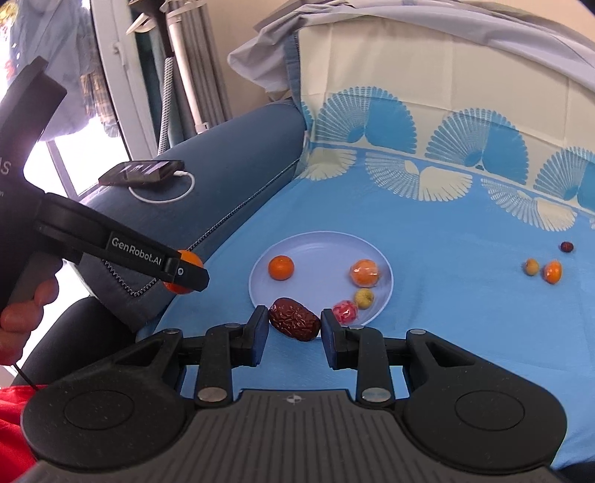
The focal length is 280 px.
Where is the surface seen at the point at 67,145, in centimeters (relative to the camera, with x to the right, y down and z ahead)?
(-188.7, -86.7, 160.4)

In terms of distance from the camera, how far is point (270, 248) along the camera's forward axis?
47.6 centimetres

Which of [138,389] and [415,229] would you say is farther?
[415,229]

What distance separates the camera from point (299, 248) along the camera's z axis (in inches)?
17.84

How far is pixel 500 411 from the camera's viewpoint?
0.041 m

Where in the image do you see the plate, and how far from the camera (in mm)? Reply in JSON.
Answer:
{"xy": [320, 242], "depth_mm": 455}

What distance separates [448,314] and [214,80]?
1126mm

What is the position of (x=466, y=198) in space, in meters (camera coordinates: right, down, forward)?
(0.375, -0.111, 0.519)

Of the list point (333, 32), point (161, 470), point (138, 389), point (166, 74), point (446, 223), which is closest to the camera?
point (161, 470)

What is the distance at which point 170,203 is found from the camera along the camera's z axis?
0.390 meters

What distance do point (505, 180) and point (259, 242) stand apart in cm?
60.2

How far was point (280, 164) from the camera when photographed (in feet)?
2.062

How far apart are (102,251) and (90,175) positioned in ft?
8.273

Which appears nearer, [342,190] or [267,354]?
[267,354]

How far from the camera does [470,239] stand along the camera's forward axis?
1.401ft

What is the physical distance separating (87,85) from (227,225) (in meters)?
1.982

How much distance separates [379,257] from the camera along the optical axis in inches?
15.70

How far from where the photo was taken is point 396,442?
4.1 cm

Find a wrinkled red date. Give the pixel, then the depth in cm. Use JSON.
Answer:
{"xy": [295, 321], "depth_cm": 13.7}
